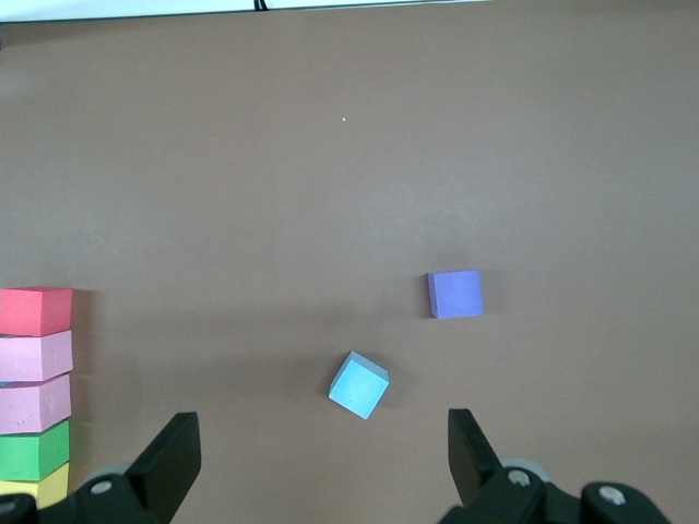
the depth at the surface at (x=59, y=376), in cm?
61.1
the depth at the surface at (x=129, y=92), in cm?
62.1
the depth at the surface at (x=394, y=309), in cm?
61.5
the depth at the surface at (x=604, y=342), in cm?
60.7
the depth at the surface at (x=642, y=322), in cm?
60.5
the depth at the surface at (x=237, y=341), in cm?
62.1
